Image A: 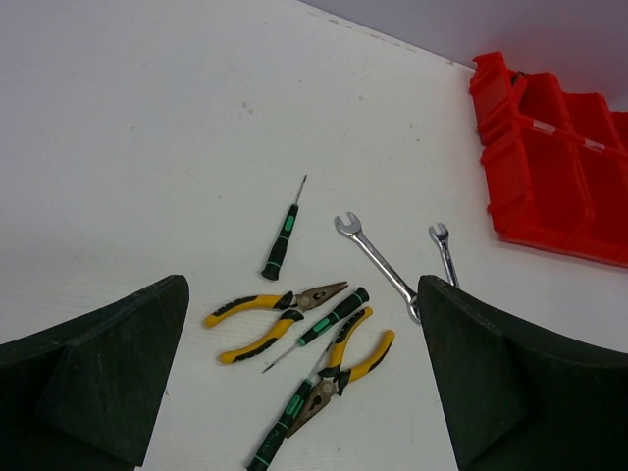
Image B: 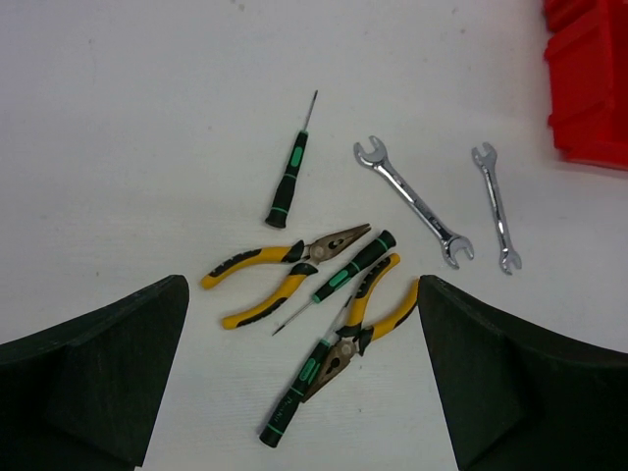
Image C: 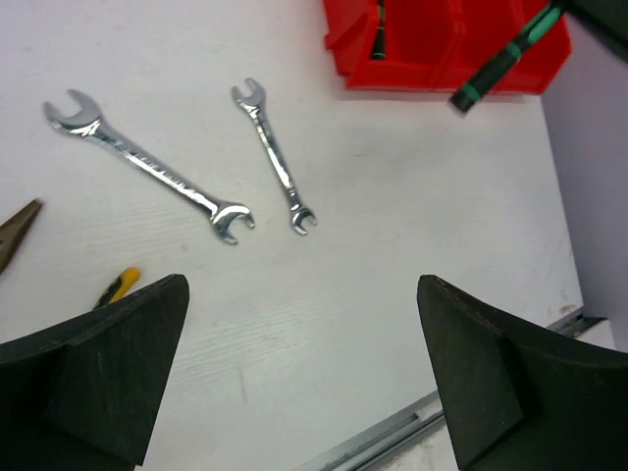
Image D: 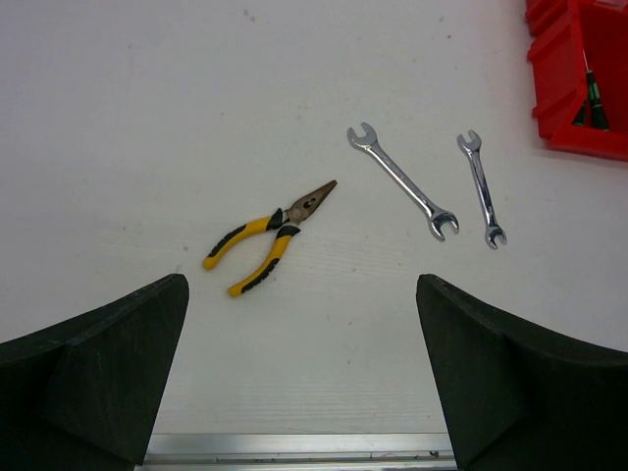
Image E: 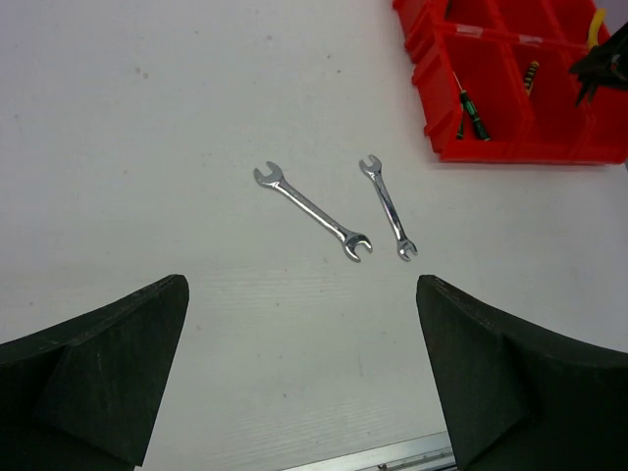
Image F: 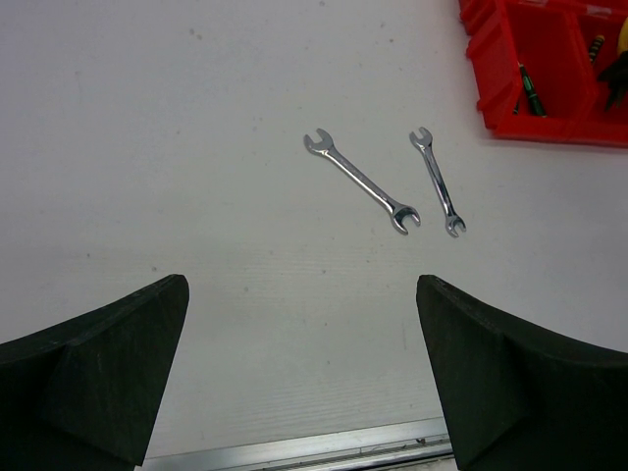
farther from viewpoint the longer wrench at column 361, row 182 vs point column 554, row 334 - the longer wrench at column 361, row 182
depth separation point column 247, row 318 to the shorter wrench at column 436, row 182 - 99 mm
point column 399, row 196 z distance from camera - 467 mm
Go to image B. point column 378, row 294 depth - 374 mm
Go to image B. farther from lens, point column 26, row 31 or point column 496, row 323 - point column 26, row 31
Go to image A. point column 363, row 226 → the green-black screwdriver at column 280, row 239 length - 117 mm
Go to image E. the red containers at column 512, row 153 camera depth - 553 mm
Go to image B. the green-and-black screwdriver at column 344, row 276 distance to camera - 355 mm
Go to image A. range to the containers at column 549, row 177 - 616 mm
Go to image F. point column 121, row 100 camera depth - 412 mm
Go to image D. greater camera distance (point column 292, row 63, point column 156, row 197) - point column 292, row 63
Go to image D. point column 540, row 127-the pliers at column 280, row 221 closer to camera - the pliers at column 280, row 221
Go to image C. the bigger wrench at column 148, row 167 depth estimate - 297 mm
